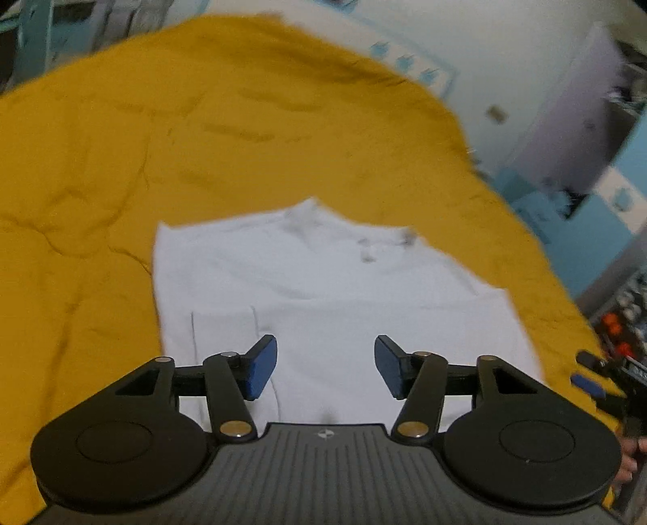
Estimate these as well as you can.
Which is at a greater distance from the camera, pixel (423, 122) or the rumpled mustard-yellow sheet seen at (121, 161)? pixel (423, 122)
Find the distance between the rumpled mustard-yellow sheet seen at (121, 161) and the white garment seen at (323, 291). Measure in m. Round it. 0.32
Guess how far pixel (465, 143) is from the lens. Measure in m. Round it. 1.51
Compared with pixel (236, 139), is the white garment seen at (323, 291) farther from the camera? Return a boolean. False
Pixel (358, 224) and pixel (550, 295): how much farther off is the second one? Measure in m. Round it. 0.20
